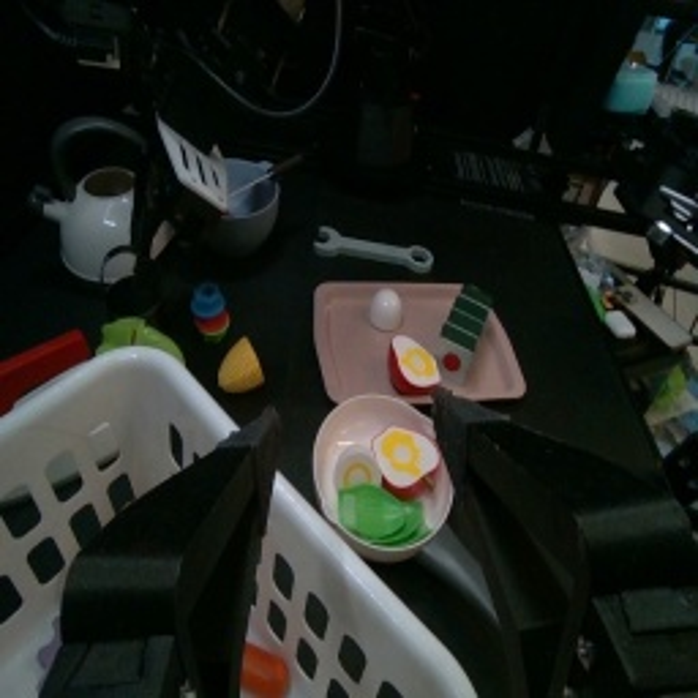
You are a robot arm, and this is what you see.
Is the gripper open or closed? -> The gripper is open.
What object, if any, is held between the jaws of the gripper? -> No object is clearly held between the jaws, although an oval bowl containing toy food lies in view between them.
What's the 3D distance pixel 205,252 to the basket at 83,467 (cm)? No need to be exact. Digits only. -> 33
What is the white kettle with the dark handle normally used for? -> A kettle is normally used for boiling water.
